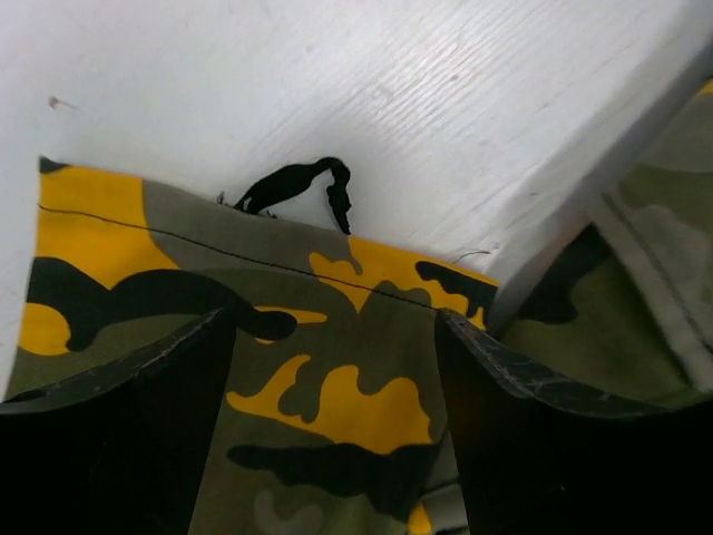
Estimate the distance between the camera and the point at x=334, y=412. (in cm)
around 17.4 cm
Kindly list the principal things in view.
Patterned fabric, a black fabric loop, a white surface, two dark gripper jaws
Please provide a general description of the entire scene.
Two dark gripper jaws extend into view from the bottom of the image, over camouflage fabric with a stitched edge. A black loop protrudes from that edge onto a pale surface with faint grain lines. Further fabric of similar colouring appears out of focus at the right.
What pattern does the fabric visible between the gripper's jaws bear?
It bears a camouflage pattern in olive, grey, black and yellow-orange.
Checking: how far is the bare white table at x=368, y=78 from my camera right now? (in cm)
around 16.2 cm
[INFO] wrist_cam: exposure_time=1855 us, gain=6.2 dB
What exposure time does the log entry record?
1855 us
